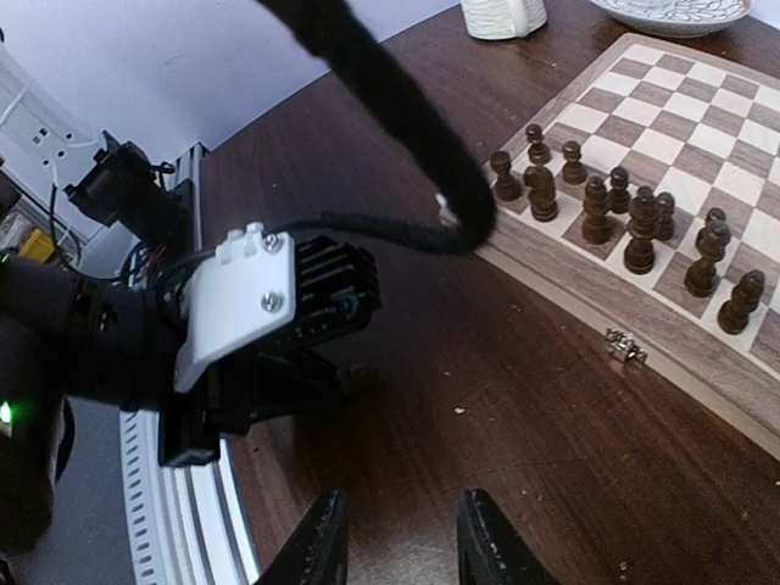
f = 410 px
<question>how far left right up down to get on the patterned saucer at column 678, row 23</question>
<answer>Right: 26.9 cm, up: 21.1 cm.</answer>
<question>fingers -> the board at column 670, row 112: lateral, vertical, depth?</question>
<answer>Right: 19.8 cm, up: 11.1 cm, forward: 20.7 cm.</answer>
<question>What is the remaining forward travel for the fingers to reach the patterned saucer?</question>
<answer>29.3 cm.</answer>
